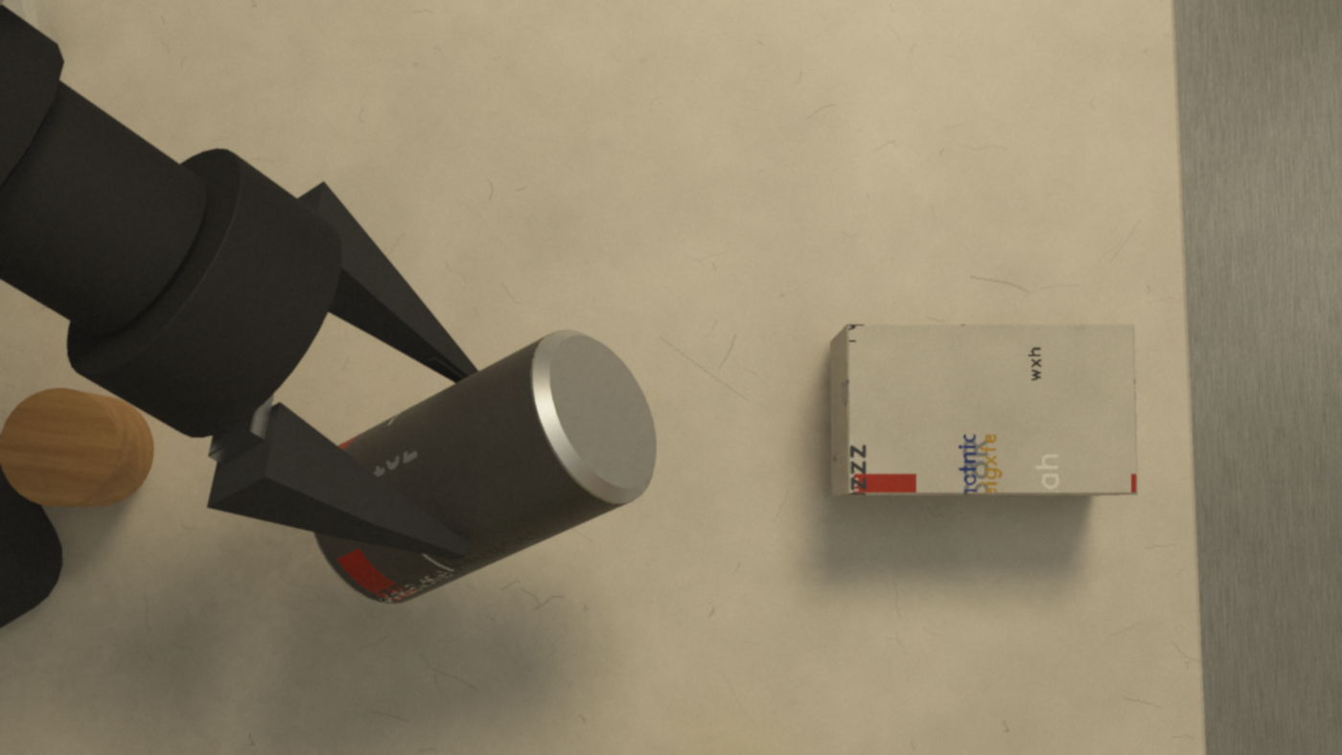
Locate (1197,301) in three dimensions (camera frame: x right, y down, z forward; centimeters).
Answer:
(49.0, -7.1, 152.5)

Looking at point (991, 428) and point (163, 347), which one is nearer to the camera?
point (163, 347)

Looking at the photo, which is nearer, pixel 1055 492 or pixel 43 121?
pixel 43 121

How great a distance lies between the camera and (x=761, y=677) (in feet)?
2.434

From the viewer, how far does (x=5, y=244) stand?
469 millimetres

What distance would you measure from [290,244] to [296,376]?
0.255 metres

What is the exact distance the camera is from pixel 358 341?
75.4cm

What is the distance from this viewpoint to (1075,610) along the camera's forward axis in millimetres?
744

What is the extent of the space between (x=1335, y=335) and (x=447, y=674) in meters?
1.075

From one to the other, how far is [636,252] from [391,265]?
182 millimetres

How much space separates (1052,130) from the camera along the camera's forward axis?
762mm

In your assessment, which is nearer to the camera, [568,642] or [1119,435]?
[1119,435]

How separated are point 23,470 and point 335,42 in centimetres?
23.9

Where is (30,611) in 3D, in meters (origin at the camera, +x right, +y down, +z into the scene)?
(-0.291, 0.106, 0.744)

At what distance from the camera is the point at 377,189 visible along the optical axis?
2.491 ft

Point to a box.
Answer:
(983, 409)

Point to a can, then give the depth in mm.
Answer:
(504, 461), 561 mm

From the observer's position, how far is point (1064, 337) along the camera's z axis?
680 millimetres

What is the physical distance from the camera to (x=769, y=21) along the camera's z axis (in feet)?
2.512
